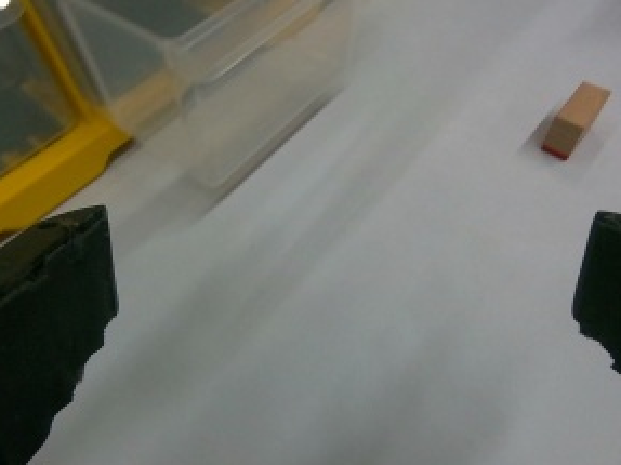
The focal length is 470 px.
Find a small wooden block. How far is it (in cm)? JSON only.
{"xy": [576, 115], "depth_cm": 23.4}
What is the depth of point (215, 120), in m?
0.199
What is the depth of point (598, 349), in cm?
18.9
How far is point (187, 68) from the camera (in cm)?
15.9
